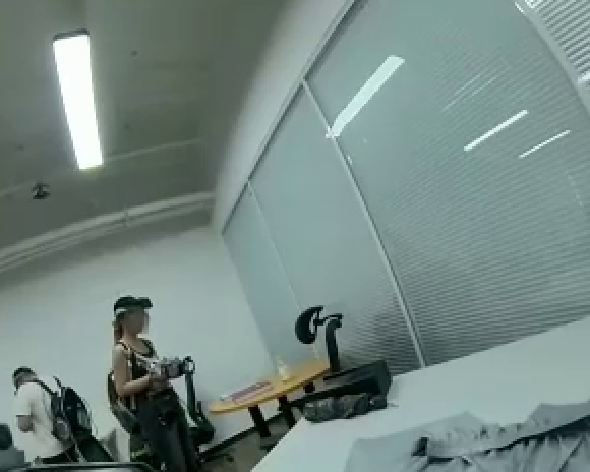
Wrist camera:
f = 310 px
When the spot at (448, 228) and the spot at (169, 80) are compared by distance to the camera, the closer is the spot at (448, 228).
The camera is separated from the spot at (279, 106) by 6.8 ft.
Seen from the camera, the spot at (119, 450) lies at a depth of 7.2 ft.
